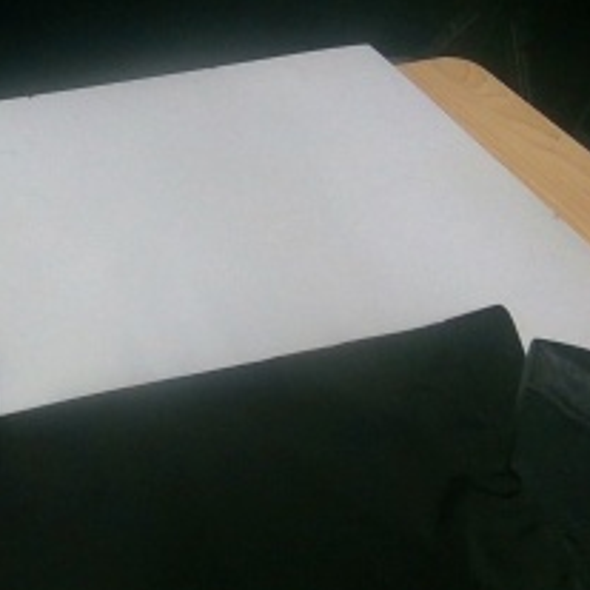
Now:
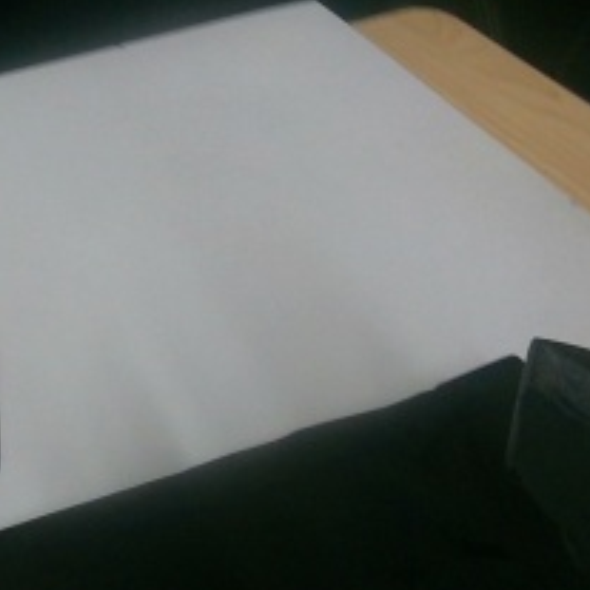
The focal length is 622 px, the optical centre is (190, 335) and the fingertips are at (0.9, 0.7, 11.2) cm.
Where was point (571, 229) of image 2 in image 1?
[551, 235]
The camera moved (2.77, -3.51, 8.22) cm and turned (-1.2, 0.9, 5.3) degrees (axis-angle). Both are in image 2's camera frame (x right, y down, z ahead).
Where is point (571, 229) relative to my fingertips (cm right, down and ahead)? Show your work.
In image 1: (551, 235)
Lens distortion: small
Without the rotation = (551, 235) rotated by (1.2, -0.9, -5.3) degrees = (528, 190)
Shift in x = 528 − 571 = -43 px
Pixels from centre = 528 − 190 = 338 px
Depth = (focal length × move right − pixels from centre × move ahead) ÷ shift = (622 × 2.77 − 338 × 8.22) ÷ (-43) = (1722.94 − 2778.36) ÷ (-43) = -1055.42 ÷ (-43) = 24.5 cm
Right of the camera ≈ 15.2 cm
Down from the camera ≈ -4.3 cm
From the fingertips = (right, down, depth) − fingertips = (15.2, -4.3, 24.5) − (0.9, 0.7, 11.2) = (14.3, -5.0, 13.3) cm
Between the fingers? no
